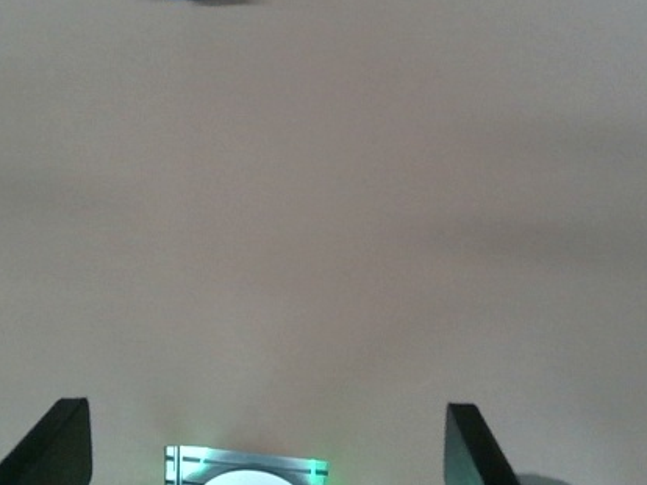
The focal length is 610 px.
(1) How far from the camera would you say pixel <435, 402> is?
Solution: approx. 0.710 meters
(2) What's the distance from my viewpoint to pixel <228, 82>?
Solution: approx. 0.551 meters
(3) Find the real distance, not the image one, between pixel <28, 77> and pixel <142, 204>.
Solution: approx. 0.159 meters
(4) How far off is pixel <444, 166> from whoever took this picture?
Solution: approx. 0.585 meters
